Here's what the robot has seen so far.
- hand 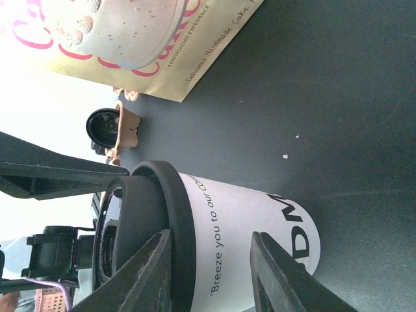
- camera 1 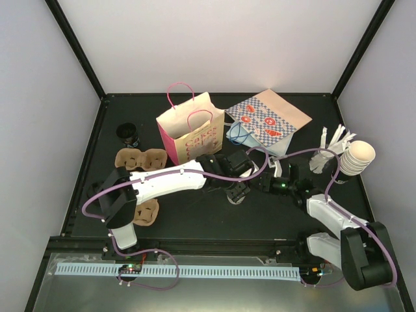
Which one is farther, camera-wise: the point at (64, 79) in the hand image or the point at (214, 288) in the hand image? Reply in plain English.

The point at (64, 79) in the hand image is the farther one.

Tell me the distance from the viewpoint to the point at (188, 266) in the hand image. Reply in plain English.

The depth is 93 mm.

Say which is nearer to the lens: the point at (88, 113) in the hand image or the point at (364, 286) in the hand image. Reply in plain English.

That would be the point at (364, 286) in the hand image.

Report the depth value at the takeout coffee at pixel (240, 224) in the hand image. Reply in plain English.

117 mm or so.

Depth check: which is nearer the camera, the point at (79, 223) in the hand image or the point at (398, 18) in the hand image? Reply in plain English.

The closer one is the point at (398, 18) in the hand image.

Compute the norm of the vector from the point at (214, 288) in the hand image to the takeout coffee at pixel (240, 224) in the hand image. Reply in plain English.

Roughly 30 mm in a straight line.

